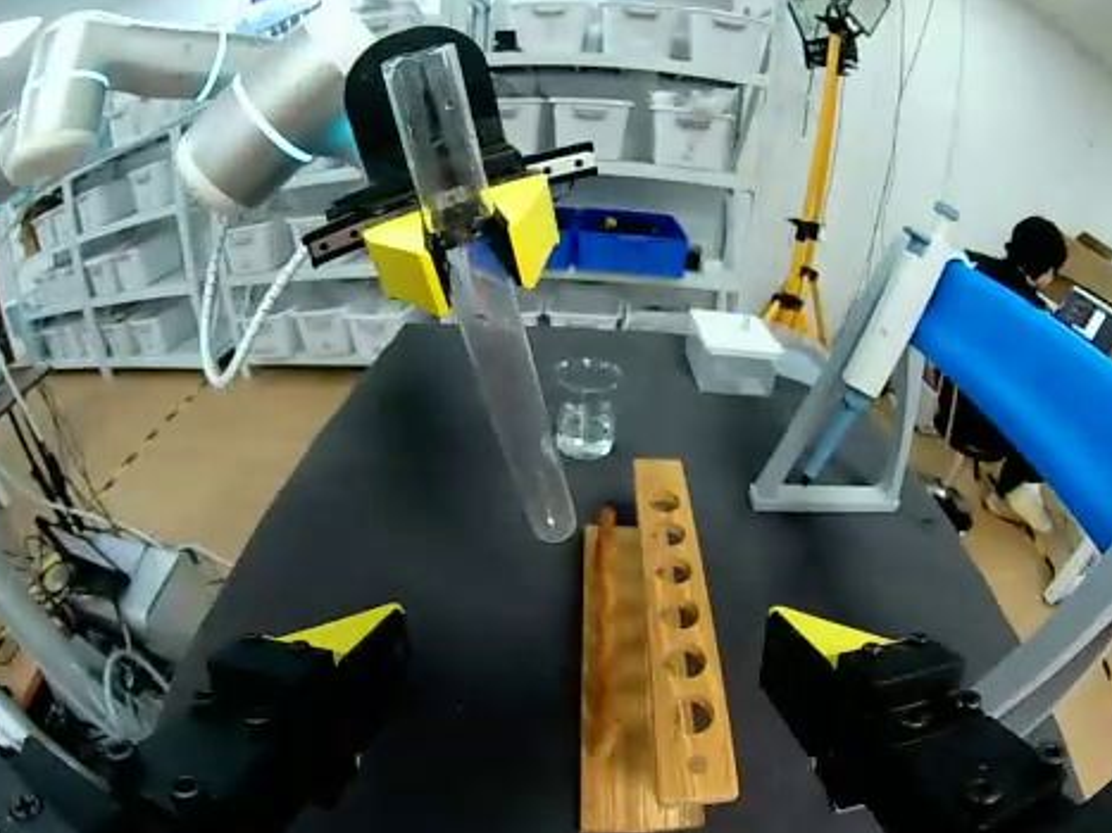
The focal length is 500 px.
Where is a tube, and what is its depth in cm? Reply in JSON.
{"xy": [448, 172], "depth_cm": 11.7}
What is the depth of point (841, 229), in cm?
216.4
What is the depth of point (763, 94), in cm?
164.4
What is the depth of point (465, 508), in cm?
43.4
